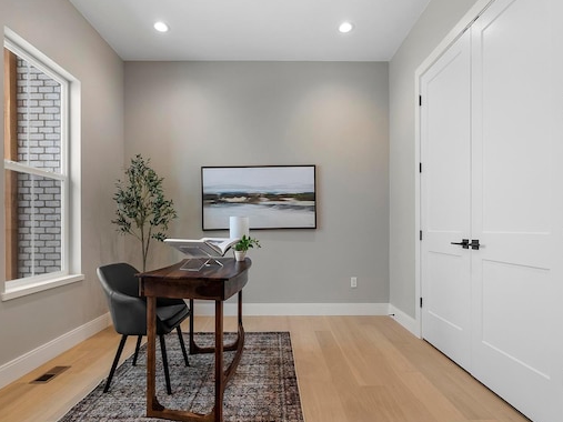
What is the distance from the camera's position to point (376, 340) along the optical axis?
350cm

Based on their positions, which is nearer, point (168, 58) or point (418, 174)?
point (418, 174)

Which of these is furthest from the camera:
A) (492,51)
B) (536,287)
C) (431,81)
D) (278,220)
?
(278,220)

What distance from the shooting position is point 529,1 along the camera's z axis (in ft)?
6.89

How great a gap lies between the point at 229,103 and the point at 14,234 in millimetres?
2613

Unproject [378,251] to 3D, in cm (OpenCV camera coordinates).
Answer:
(112, 47, 454)

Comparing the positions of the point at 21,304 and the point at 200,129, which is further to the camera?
the point at 200,129

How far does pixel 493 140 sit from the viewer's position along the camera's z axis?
7.97ft

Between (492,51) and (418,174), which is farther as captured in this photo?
(418,174)

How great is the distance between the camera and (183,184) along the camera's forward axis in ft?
14.8

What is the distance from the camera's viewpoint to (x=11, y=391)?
237 centimetres

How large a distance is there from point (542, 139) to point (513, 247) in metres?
0.60

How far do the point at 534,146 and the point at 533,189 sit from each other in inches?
8.8

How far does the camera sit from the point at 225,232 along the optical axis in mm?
4519

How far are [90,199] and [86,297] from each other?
0.91 metres

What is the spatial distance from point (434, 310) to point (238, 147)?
2687 mm

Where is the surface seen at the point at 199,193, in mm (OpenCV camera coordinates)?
(-946, -194, 4512)

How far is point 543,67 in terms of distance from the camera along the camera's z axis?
1977mm

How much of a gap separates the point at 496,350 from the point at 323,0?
297cm

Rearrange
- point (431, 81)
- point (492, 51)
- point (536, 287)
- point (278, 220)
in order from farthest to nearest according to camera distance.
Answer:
point (278, 220) > point (431, 81) > point (492, 51) > point (536, 287)

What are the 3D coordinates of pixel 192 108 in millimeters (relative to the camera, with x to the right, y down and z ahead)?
(-1023, -1178, 4545)

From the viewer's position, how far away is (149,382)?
79.6 inches

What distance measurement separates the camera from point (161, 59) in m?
4.54
